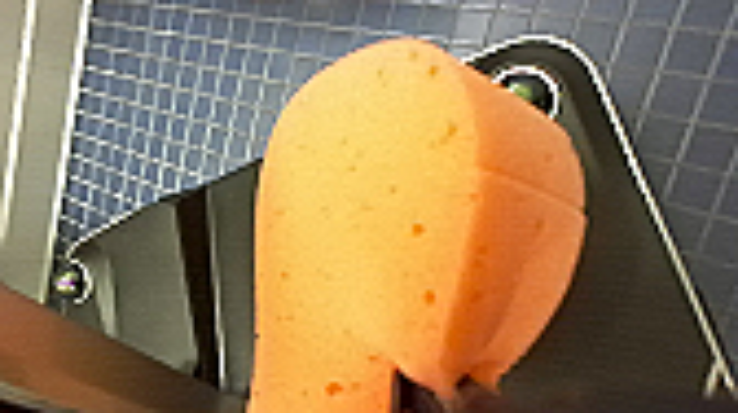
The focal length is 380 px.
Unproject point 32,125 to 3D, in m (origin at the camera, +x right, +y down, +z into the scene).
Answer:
(-0.715, -0.186, 0.836)

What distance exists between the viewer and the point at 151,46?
79.5 cm

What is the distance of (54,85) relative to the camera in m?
0.855

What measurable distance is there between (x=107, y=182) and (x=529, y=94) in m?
0.911

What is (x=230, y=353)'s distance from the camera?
0.413 metres

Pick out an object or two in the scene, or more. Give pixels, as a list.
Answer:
- sponge (419,221)

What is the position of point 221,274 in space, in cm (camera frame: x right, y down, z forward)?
(-15.6, 7.4, 43.8)

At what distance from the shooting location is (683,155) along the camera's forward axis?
0.467 m

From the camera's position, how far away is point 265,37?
0.683 meters

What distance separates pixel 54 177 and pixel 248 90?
571 millimetres

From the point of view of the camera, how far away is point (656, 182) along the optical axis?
0.479 m

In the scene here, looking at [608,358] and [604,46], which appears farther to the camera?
[604,46]

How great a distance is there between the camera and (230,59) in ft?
2.353

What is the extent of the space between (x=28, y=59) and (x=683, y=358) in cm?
113.9

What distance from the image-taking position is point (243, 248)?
1.419 ft

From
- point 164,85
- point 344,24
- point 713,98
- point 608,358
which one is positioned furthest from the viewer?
point 164,85

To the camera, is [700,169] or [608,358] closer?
[608,358]

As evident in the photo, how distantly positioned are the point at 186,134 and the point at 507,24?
2.001ft
